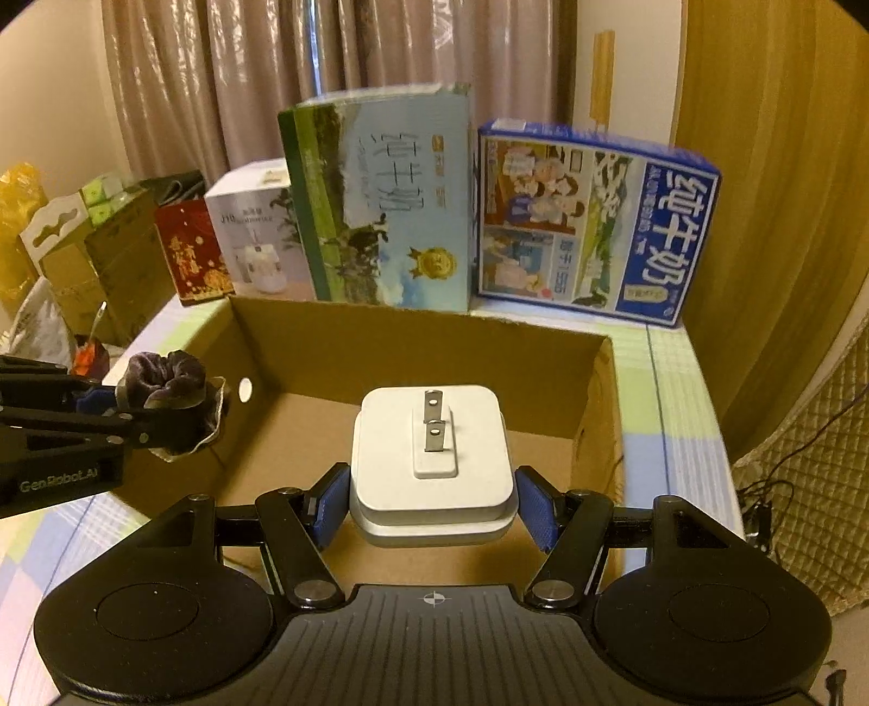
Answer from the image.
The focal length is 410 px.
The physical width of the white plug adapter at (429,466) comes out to 0.05 m.
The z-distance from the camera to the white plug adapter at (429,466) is 0.12 m.
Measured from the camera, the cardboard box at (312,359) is 0.38 m away.
